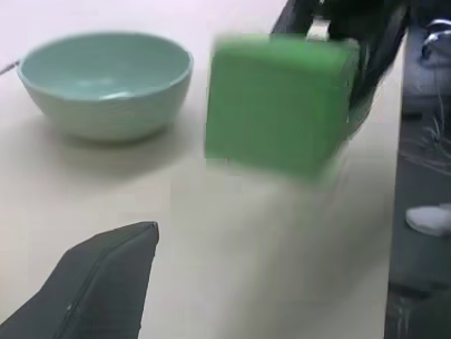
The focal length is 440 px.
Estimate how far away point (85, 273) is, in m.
0.07
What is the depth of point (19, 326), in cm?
6.2
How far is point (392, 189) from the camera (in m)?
0.35
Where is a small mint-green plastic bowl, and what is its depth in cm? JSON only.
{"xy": [123, 83], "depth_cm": 39.8}
